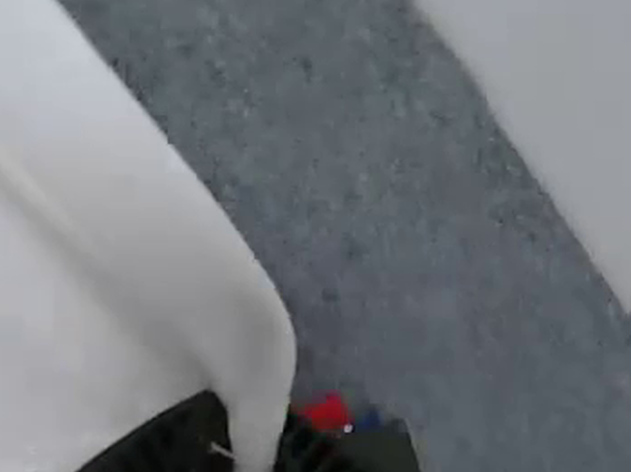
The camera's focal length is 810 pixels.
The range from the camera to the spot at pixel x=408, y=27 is 484 millimeters.
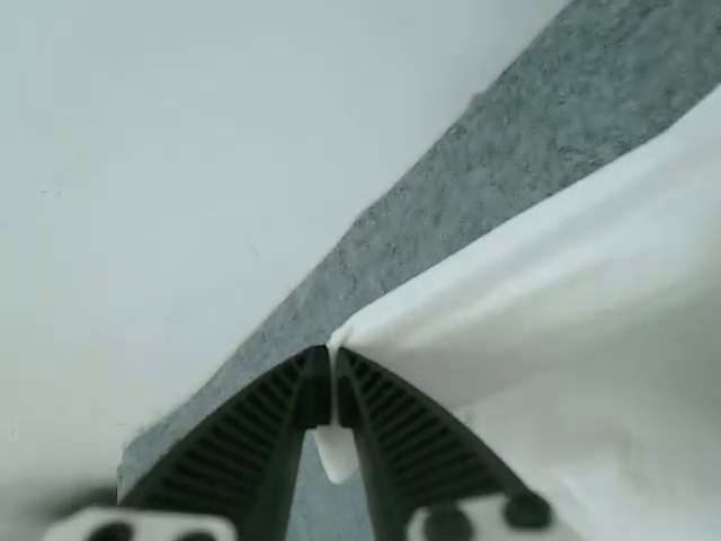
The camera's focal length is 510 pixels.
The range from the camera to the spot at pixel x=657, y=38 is 252 millimeters.
